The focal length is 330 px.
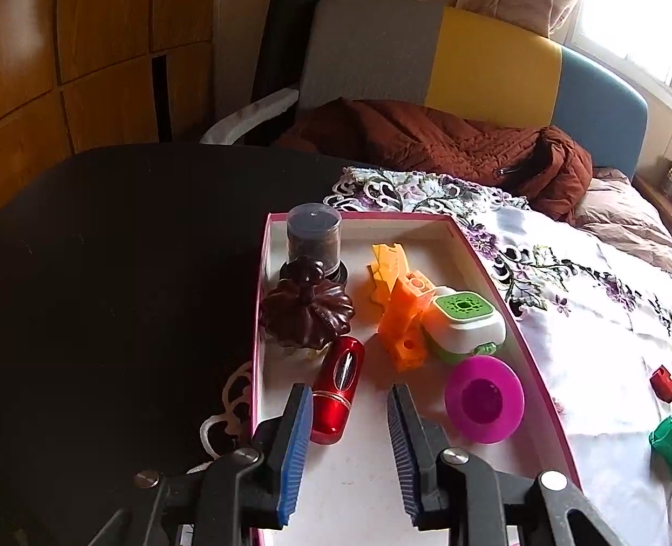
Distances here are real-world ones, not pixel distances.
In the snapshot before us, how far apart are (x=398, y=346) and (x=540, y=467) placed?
13.8 centimetres

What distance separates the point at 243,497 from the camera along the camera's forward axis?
62 millimetres

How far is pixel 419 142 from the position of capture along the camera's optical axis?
25.68 inches

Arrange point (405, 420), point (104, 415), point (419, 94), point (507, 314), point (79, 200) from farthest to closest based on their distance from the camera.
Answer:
1. point (419, 94)
2. point (79, 200)
3. point (507, 314)
4. point (104, 415)
5. point (405, 420)

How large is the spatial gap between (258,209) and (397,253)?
17.9 centimetres

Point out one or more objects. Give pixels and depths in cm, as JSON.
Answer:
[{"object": "counter", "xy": [103, 251], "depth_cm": 31.2}, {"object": "white-and-green square gadget", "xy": [465, 324], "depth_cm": 20.0}]

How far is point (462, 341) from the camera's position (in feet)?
0.645

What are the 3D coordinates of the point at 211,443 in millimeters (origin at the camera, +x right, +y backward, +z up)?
(-80, -178, -105)

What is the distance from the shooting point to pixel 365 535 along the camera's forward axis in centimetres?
14.2

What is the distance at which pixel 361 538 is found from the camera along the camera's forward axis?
14.1 cm

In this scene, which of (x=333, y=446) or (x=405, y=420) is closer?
(x=405, y=420)

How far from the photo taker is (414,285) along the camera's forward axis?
0.213 metres

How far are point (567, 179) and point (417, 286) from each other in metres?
0.648

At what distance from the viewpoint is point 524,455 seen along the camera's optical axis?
177 millimetres

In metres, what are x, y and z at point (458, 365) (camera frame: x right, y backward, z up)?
(0.078, -0.195, -0.058)

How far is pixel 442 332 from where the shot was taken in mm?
206

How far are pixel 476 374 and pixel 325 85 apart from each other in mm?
968

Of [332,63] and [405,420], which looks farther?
[332,63]
